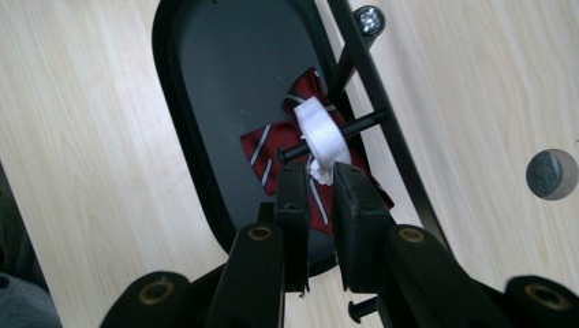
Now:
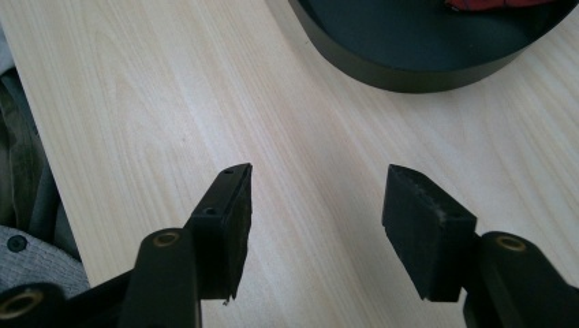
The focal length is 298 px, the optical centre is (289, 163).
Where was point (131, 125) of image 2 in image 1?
[96, 246]
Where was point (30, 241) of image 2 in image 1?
[12, 280]
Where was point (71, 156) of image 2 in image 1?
[53, 259]
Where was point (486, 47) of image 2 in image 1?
[312, 245]
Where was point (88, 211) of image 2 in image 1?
[65, 296]
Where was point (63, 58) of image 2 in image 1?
[46, 188]
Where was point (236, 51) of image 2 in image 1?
[170, 212]
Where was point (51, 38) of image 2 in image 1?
[36, 171]
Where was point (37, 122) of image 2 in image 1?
[27, 231]
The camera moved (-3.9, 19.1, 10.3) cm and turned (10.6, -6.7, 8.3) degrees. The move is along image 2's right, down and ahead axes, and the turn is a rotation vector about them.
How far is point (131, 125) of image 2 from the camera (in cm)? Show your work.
In image 1: (96, 246)
Lens distortion: small
With the camera's turn undone = (96, 246) rotated by (-10.6, 6.7, -8.3) degrees = (147, 327)
Disparity in y = 327 - 125 = 202 px
Pixels from centre = 327 - 163 = 164 px
Depth = (focal length * move down - pixels from centre * move ahead) / disparity = (298 * 19.1 - 164 * 10.3) / 202 = (5691.8 - 1689.2) / 202 = 4002.6 / 202 = 19.8 cm
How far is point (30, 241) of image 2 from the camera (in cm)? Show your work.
In image 1: (12, 280)
Lens distortion: small
With the camera's turn undone = (12, 280) rotated by (-10.6, 6.7, -8.3) degrees = (70, 372)
Disparity in y = 372 - 241 = 131 px
Pixels from centre = 372 - 163 = 209 px
Depth = (focal length * move down - pixels from centre * move ahead) / disparity = (298 * 19.1 - 209 * 10.3) / 131 = (5691.8 - 2152.7) / 131 = 3539.1 / 131 = 27.0 cm
